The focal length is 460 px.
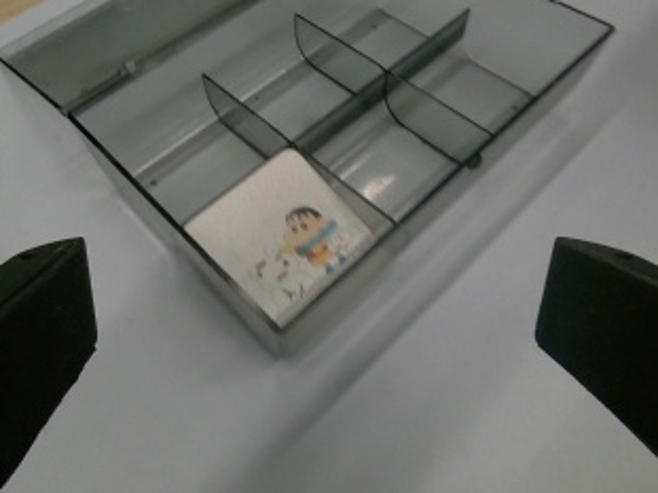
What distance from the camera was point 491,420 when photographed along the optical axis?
16.1 centimetres

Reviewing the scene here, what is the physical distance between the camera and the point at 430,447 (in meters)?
0.156

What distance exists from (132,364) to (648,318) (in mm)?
154

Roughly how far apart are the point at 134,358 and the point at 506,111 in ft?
0.662

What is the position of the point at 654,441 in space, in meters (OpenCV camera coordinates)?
(0.051, 0.031, 0.077)

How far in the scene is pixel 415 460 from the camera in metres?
0.154

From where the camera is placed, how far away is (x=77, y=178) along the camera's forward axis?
203mm

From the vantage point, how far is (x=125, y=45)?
0.248m

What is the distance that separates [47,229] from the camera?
190 mm

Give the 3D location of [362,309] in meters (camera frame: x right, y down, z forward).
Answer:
(0.012, 0.024, 0.178)

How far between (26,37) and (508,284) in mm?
290

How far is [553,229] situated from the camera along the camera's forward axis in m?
0.199

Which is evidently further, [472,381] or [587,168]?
[587,168]

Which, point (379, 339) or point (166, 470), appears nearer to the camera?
point (166, 470)

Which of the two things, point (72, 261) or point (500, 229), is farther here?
point (500, 229)

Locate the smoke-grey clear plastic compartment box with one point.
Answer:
(331, 153)

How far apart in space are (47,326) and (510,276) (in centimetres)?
16.6

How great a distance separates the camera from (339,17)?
0.858 feet
